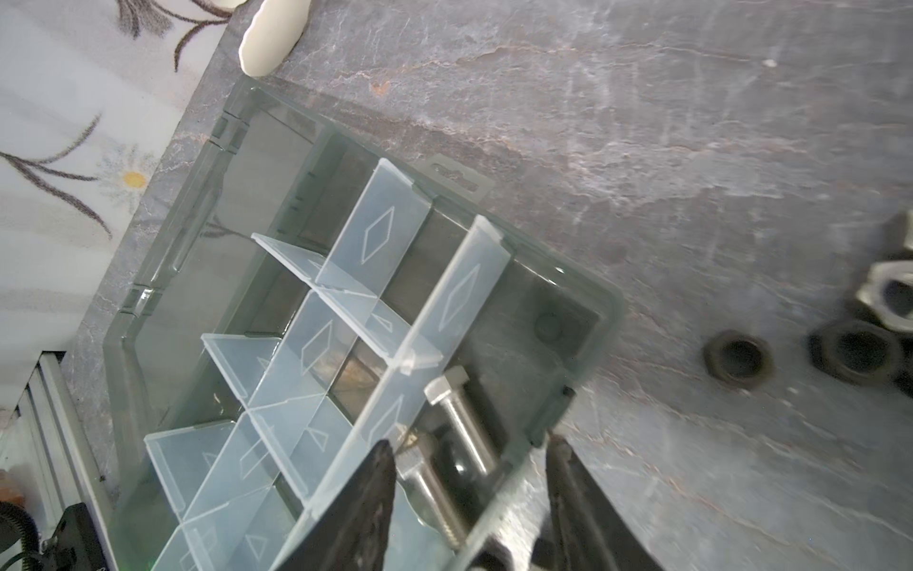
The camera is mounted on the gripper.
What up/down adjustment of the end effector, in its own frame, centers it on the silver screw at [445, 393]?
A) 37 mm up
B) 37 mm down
B)
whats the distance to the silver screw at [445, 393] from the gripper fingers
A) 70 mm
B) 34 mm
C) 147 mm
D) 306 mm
A)
